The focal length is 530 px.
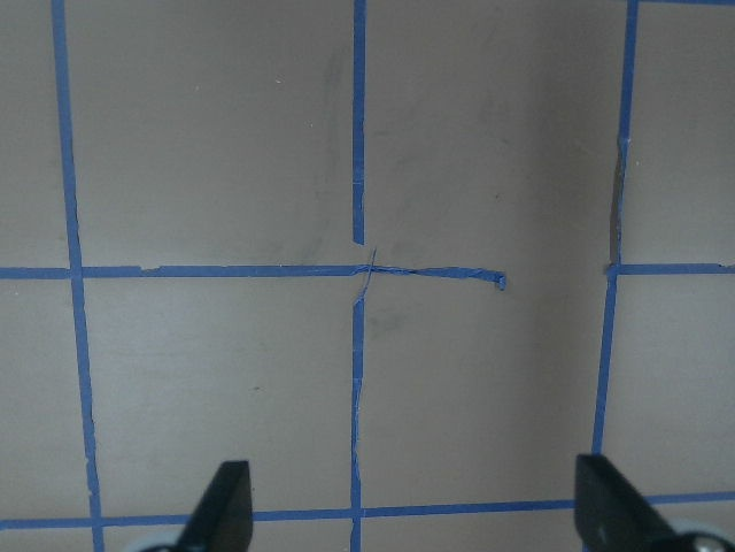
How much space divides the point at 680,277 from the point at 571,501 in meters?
0.245

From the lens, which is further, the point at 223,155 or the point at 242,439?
the point at 242,439

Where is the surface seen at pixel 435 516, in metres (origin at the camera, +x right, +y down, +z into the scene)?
(0.066, 0.236, 0.528)

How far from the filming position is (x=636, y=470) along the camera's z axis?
535 mm

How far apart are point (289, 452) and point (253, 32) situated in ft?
1.223

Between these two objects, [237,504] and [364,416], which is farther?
[364,416]

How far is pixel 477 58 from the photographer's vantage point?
0.454 metres

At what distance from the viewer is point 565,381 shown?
51.2cm

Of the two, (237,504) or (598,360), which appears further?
(598,360)

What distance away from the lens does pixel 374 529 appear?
0.525 meters

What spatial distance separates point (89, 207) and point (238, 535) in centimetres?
40.0

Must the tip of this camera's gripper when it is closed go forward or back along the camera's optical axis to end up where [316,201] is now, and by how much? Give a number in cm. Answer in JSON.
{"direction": "forward", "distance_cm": 30.5}

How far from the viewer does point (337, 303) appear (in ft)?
1.582

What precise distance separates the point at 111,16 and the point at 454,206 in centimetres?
32.2

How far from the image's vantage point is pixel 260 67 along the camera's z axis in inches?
17.41

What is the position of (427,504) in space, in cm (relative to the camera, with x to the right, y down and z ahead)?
(5.8, 22.3, 52.5)

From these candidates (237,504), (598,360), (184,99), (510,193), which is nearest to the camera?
(237,504)

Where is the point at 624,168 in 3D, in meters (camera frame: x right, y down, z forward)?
(0.230, -0.099, 0.480)

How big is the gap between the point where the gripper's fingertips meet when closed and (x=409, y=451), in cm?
37.0

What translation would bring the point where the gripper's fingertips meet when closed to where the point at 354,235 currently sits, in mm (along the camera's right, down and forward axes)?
(-25, -96, 312)

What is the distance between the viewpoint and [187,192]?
0.456 meters

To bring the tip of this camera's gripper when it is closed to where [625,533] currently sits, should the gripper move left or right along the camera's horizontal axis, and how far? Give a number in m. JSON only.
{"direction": "right", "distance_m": 0.044}

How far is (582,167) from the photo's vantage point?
1.565 ft

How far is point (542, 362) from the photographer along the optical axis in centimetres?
50.7

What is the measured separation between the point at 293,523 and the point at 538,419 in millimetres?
258

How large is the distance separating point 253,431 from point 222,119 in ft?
0.925

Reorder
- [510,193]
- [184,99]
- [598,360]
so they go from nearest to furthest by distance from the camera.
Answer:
[184,99] → [510,193] → [598,360]
